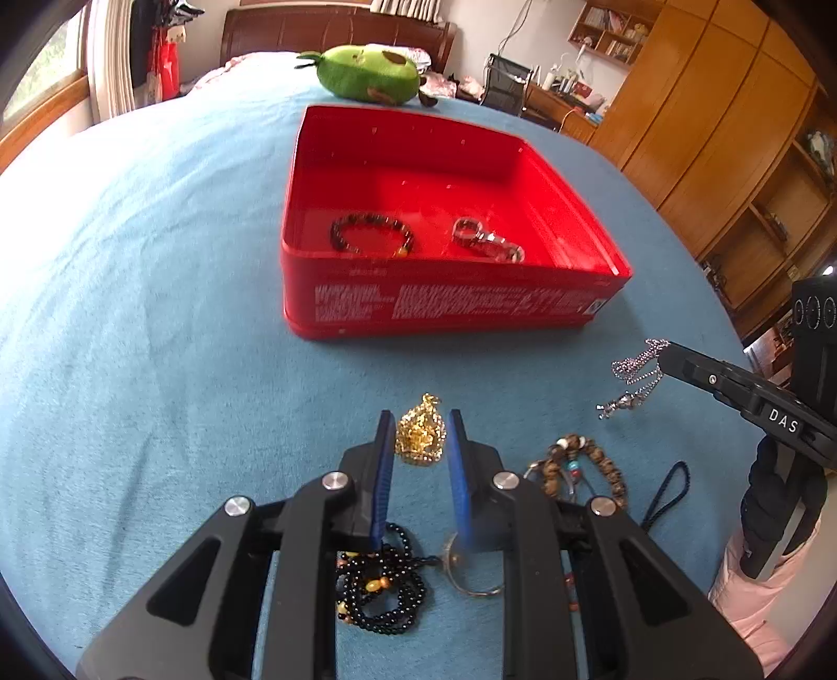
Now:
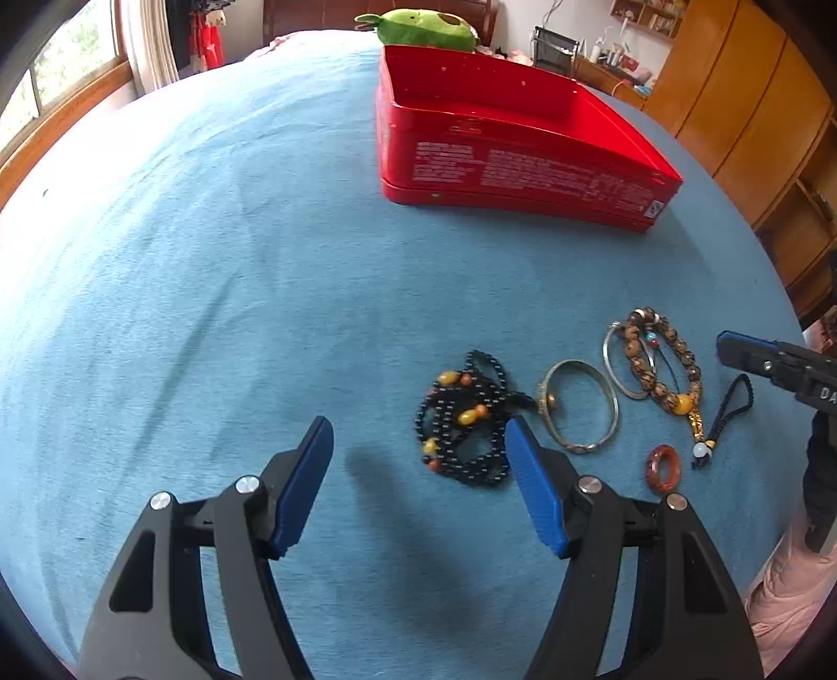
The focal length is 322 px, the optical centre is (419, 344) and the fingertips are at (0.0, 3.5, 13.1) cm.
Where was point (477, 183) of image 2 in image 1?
[388, 318]
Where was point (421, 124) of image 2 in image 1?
[317, 270]
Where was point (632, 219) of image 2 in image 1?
[568, 319]
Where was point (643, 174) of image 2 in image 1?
[584, 281]
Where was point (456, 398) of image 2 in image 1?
[361, 571]
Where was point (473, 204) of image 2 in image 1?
[386, 333]
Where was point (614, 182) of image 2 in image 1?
[550, 293]
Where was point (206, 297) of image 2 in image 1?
[130, 458]
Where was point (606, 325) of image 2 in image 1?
[523, 464]
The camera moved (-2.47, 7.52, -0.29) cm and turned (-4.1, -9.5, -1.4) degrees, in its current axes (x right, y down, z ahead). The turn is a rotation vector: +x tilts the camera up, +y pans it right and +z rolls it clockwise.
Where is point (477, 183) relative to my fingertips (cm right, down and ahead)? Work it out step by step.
In image 1: (388, 318)
Lens distortion: too large to triangulate
Depth by eye ≈ 18.7 cm
Right of the camera ≈ 3.7 cm
Down from the camera ≈ -10.3 cm
Offset = (right, down, depth) - fingertips = (3.7, -10.3, 18.7) - (0.0, 3.5, 13.1) = (3.7, -13.8, 5.6) cm
Would the fingertips close on that exact spot? no
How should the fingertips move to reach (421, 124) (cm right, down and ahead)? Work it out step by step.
In image 1: (317, 270)
Lens distortion: too large to triangulate
Depth by eye ≈ 14.6 cm
Right of the camera ≈ 0.1 cm
Down from the camera ≈ -12.0 cm
Offset = (right, down, depth) - fingertips = (0.1, -12.0, 14.6) - (0.0, 3.5, 13.1) = (0.1, -15.5, 1.5) cm
Would the fingertips close on that exact spot? no
